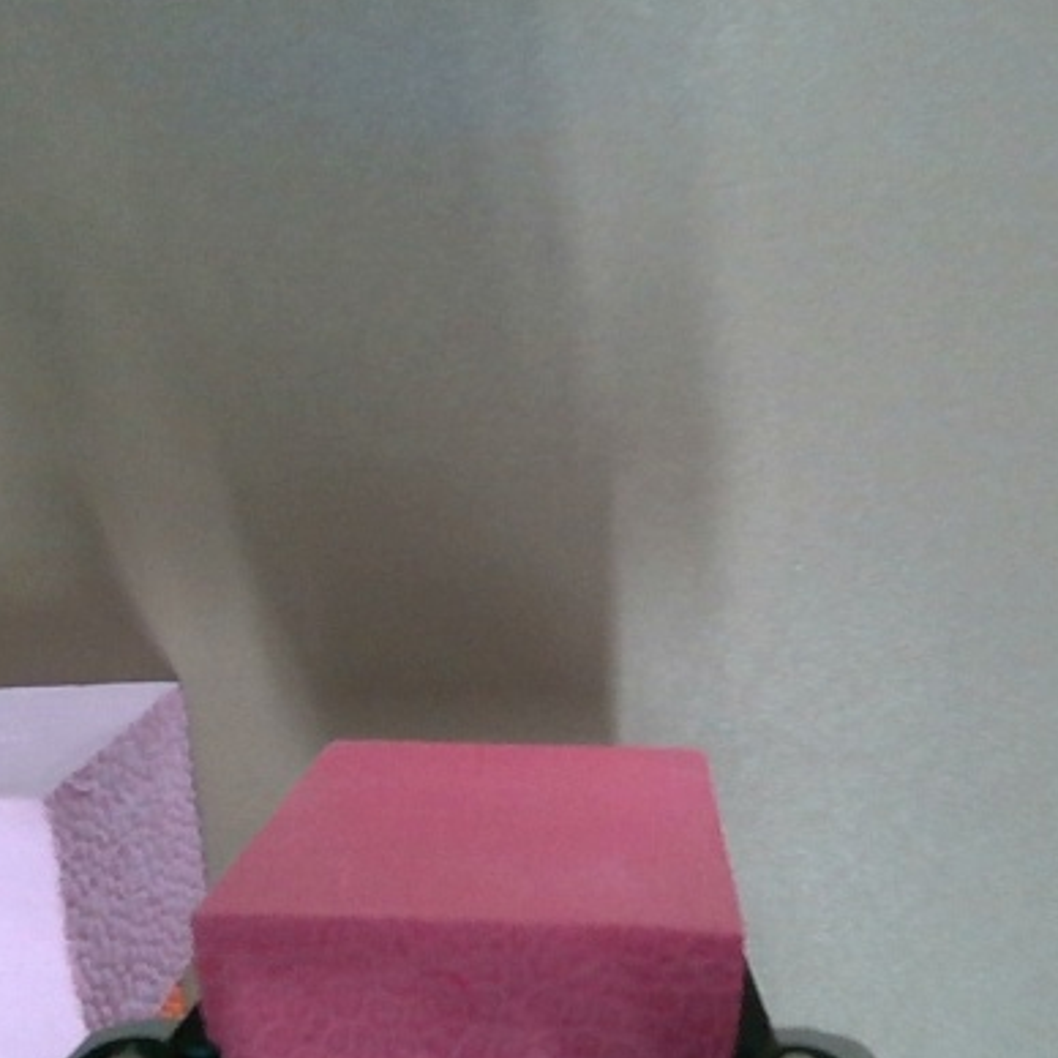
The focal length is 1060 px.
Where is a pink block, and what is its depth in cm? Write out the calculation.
Pixel: (475, 947)
Opposite edges: (205, 993), (740, 993)
Size in the image = 740 - 205 = 535 px
True size ≈ 5.8 cm
Depth = focal length · true size / size in the image = 1060 · 5.8 / 535 = 11.5 cm
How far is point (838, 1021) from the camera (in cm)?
24.0
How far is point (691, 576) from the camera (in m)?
0.22
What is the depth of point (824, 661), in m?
0.22
